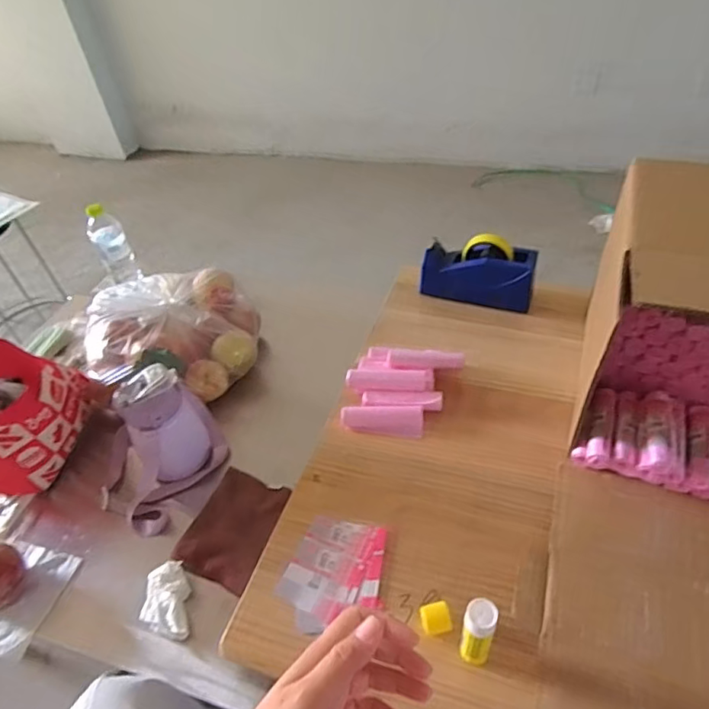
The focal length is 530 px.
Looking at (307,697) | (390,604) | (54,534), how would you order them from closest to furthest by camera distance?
1. (307,697)
2. (390,604)
3. (54,534)

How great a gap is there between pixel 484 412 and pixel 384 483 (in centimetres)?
19.2

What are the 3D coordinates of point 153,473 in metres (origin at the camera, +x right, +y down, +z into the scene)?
(-0.308, 0.182, 0.814)

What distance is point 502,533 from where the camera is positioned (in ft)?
2.184

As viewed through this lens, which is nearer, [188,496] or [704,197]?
[704,197]

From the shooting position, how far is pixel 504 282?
91.7 centimetres

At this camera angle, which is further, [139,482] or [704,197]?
[139,482]

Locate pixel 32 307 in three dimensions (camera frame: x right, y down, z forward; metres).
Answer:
(-1.192, -0.173, 1.964)

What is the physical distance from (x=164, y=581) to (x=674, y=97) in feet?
8.936

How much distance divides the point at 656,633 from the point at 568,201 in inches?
76.62

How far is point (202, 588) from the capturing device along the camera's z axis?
70.9 centimetres

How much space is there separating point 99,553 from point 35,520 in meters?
0.141

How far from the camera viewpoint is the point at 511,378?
847 mm

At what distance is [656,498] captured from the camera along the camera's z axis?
0.684 m

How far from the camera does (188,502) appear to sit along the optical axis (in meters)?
0.832

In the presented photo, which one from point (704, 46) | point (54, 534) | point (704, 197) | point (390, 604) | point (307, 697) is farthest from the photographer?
point (704, 46)

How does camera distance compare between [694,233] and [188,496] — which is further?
[188,496]

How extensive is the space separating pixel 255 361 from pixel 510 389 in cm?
45.6

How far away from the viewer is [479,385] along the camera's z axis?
2.787ft

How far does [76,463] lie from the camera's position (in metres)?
0.916

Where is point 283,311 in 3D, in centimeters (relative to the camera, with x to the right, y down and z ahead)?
(-25.5, -15.4, 190.3)

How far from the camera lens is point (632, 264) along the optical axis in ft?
1.994

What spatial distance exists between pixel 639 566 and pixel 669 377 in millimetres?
257
